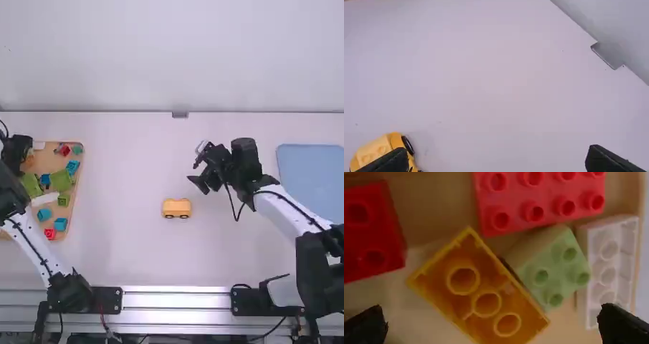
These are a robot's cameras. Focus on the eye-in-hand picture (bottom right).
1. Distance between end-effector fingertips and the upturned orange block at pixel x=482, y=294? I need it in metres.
Distance is 0.011 m.
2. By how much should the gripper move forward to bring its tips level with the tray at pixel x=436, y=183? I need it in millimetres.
Looks like 28 mm.
